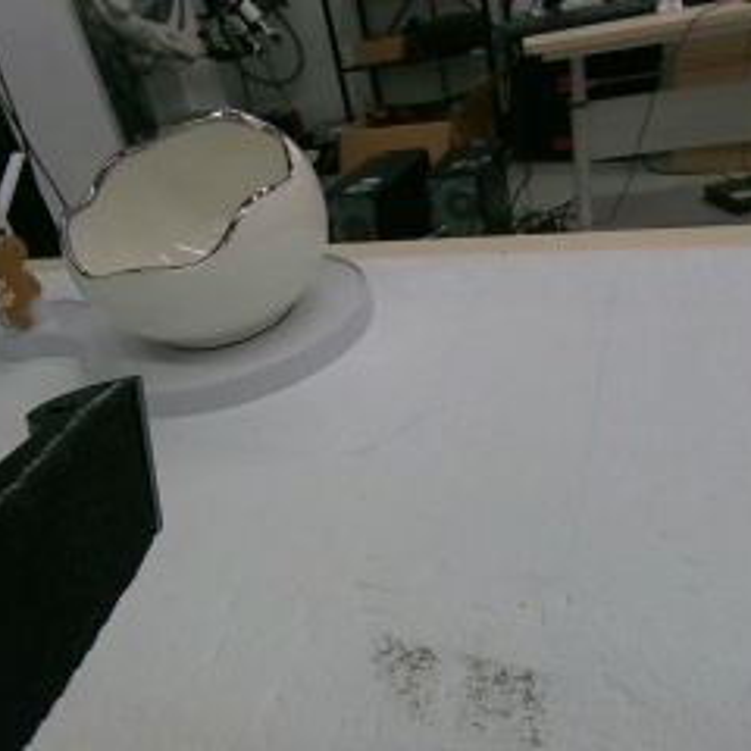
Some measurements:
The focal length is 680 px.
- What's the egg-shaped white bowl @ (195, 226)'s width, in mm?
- 125 mm
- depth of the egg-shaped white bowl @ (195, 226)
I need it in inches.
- 15.7 in
